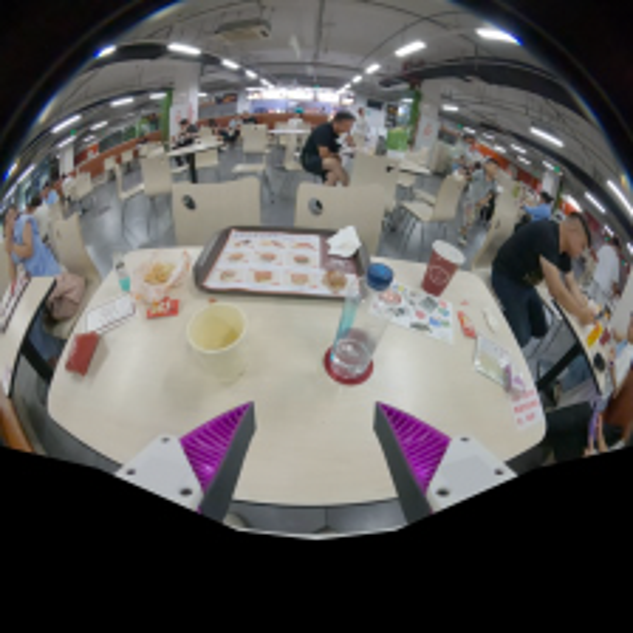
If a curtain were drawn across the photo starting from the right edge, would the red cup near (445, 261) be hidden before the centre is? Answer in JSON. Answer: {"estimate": "yes"}
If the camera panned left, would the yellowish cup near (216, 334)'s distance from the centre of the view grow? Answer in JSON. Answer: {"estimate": "no"}
